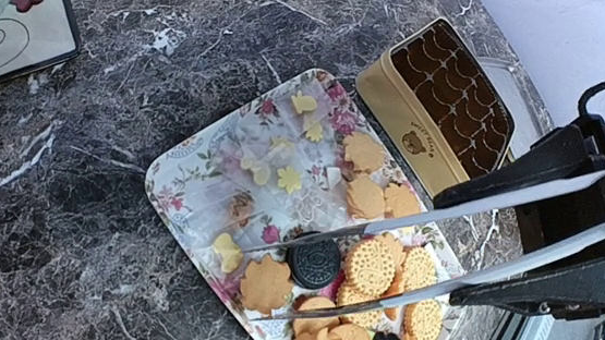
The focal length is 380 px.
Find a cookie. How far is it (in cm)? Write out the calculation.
Location: (266, 287)
Endpoints: (255, 310), (277, 261)
Apparent size = √((277 − 255)² + (310 − 261)²) = 54 px
Real size ≈ 3.9 cm
Distance = focal length × real size ÷ apparent size = 380 × 3.9 ÷ 54 = 27.4 cm
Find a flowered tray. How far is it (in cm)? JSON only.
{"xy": [192, 183], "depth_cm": 27.3}
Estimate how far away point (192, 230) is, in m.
0.260
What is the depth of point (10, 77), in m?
0.225
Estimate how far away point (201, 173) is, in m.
0.277
